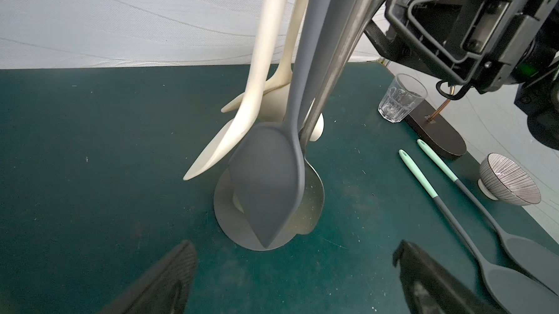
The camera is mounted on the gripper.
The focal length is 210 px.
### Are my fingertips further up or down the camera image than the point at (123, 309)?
Up.

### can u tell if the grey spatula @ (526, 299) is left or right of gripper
Right.

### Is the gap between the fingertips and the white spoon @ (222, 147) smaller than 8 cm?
no

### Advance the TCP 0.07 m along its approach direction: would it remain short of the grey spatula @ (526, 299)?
yes

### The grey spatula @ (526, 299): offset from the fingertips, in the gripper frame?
Right 33.8 cm, down 25.5 cm, forward 11.1 cm.

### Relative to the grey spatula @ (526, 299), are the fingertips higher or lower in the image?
Higher.

